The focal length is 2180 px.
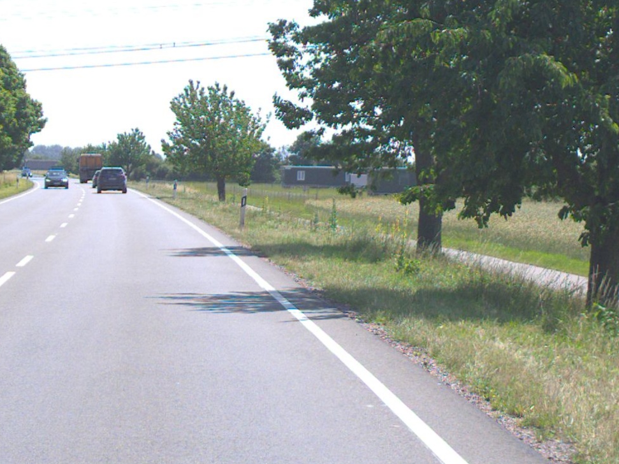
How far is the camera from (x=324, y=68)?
44.6 meters

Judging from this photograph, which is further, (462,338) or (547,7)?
(547,7)

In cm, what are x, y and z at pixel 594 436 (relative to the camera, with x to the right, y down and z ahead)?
(163, 116, 1263)

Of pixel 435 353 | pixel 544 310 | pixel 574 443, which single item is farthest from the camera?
pixel 544 310

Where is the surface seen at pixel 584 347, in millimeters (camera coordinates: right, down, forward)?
(2490, 1040, 19981)

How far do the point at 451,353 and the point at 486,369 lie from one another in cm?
161

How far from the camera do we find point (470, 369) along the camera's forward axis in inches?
661

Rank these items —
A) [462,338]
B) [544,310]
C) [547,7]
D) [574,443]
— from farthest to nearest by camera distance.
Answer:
[547,7], [544,310], [462,338], [574,443]

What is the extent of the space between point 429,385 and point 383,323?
6277mm

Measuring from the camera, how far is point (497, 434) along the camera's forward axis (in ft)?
41.5

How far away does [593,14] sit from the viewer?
25.6 m

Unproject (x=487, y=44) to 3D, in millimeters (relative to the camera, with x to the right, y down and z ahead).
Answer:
(2077, -2166, 25533)

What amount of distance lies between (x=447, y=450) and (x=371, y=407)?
2160 millimetres

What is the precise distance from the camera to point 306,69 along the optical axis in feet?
145

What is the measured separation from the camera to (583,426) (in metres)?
13.0

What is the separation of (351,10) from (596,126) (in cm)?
1517

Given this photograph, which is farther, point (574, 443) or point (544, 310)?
point (544, 310)

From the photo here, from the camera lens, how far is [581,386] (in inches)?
628

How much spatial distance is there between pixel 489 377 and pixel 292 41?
1118 inches

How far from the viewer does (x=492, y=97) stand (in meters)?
26.1

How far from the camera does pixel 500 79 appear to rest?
2466 cm

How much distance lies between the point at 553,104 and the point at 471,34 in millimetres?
2236

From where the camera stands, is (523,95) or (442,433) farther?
(523,95)
